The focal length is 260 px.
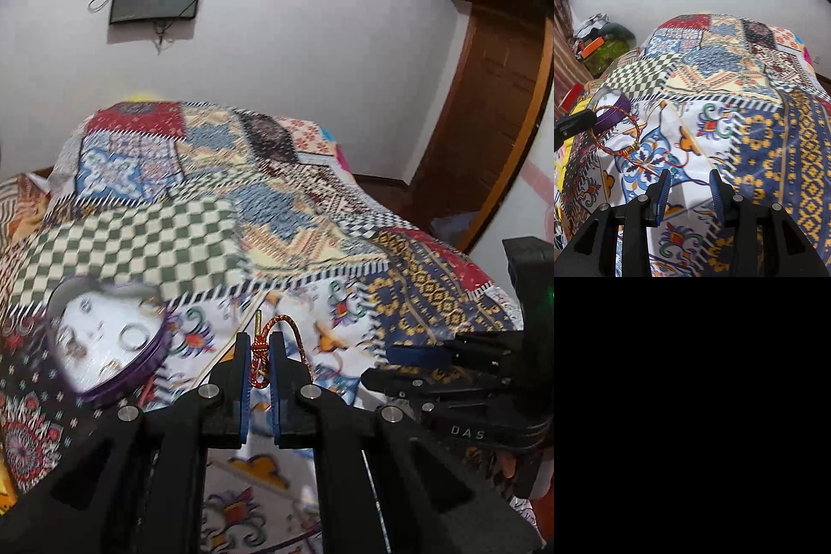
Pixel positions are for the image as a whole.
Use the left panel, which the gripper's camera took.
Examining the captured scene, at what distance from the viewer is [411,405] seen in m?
0.13

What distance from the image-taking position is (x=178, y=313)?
0.676 feet

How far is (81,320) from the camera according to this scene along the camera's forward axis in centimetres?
15.5

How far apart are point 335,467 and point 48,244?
11.30 inches

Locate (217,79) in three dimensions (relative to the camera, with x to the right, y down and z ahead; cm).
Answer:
(-28.0, -99.5, 101.5)

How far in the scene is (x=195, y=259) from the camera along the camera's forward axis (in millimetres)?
222

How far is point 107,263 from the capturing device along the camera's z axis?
20.8cm

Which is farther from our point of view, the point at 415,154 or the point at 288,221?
the point at 415,154

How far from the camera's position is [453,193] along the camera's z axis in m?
1.58

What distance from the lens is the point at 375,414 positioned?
6.9cm

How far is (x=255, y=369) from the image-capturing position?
0.380 feet

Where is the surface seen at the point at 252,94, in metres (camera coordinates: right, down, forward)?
(-0.114, -0.976, 1.151)

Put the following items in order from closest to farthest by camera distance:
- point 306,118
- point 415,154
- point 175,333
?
point 175,333 → point 306,118 → point 415,154

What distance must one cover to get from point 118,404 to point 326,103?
170.2cm

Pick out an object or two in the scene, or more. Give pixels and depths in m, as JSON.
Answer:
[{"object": "purple heart-shaped box", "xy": [107, 337], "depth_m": 0.155}]

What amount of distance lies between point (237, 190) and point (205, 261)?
0.14 metres

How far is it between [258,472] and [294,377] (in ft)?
0.34

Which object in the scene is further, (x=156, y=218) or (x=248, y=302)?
(x=156, y=218)
